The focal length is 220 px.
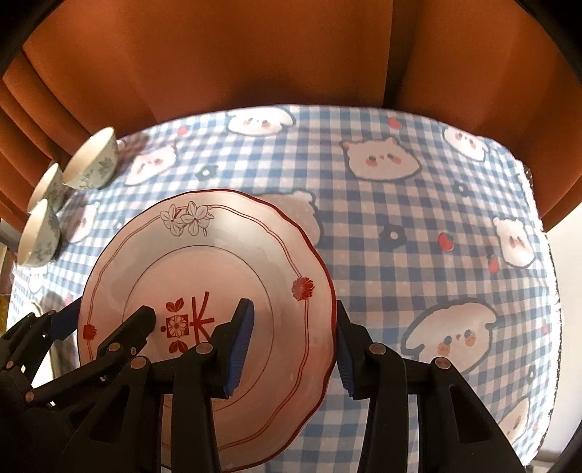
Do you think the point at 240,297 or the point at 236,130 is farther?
the point at 236,130

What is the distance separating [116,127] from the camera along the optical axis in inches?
12.28

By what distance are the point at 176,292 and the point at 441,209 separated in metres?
0.28

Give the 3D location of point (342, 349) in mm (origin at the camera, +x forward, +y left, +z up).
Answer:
(87, -23, -42)

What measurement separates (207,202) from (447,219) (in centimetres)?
24.7

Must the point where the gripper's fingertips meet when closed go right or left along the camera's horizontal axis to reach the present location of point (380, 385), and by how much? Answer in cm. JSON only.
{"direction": "right", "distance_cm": 2.9}

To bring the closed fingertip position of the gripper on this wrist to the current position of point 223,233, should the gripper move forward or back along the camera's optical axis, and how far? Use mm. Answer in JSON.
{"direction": "forward", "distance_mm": 20}

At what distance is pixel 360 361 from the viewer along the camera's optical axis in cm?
7.3

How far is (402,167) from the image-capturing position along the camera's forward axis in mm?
244

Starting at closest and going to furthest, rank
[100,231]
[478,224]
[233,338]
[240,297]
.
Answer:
[233,338]
[240,297]
[478,224]
[100,231]

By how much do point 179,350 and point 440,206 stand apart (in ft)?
0.96

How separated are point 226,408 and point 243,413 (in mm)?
14

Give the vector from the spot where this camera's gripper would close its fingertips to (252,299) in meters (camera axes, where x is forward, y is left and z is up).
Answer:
(0.006, 0.024, 0.005)

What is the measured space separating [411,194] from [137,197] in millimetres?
356

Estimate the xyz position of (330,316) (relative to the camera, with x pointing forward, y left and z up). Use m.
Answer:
(0.102, -0.020, -0.032)

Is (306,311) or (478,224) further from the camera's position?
(478,224)

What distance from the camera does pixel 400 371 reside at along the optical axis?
63mm

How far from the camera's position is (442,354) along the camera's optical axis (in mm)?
154

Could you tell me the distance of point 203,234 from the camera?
0.501ft

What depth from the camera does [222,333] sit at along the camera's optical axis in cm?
9.0

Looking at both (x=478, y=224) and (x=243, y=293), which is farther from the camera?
(x=478, y=224)

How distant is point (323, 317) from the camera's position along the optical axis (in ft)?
0.34

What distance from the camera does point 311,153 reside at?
260 millimetres

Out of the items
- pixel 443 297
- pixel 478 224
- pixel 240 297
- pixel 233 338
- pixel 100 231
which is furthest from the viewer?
pixel 100 231

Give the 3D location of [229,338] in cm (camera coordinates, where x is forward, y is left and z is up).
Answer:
(8.6, 2.5, -3.7)

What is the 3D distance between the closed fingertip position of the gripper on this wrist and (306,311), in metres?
0.02

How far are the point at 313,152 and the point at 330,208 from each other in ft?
0.29
